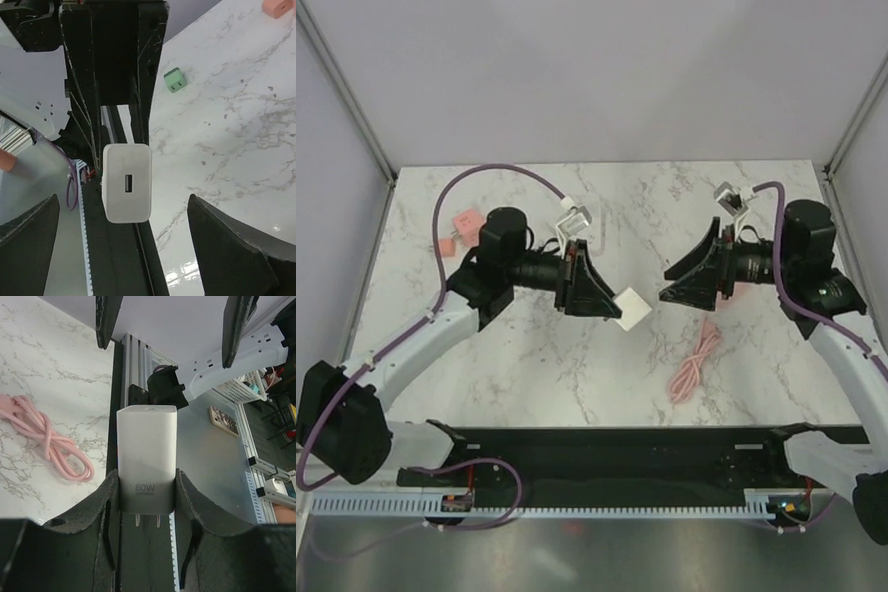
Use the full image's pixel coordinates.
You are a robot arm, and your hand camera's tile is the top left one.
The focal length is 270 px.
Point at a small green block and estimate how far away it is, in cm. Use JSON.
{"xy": [175, 79], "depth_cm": 61.5}
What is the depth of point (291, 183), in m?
0.40
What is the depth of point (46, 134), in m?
0.54
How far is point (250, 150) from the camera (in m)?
0.46
